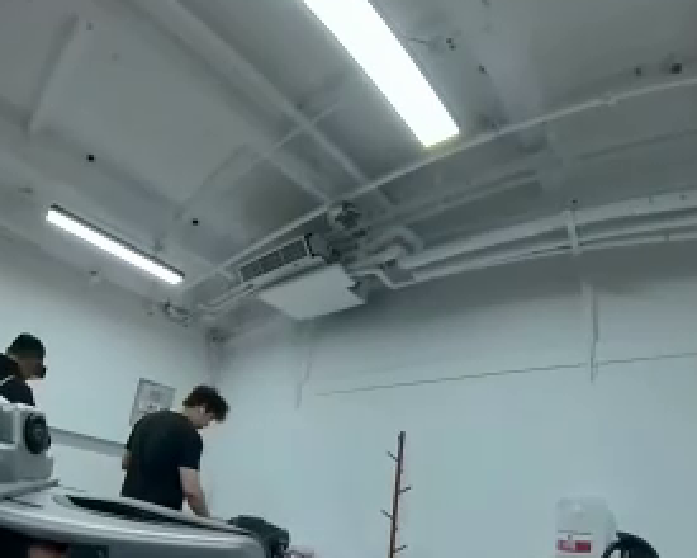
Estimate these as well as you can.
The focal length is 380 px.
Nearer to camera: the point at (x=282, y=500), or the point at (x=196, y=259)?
The point at (x=282, y=500)
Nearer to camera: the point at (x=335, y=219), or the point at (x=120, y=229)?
The point at (x=335, y=219)
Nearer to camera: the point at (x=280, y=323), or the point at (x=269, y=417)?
The point at (x=269, y=417)
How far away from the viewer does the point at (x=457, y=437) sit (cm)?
213 cm
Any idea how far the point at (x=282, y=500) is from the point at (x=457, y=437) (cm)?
167 cm
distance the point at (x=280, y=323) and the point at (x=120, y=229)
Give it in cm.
176 cm
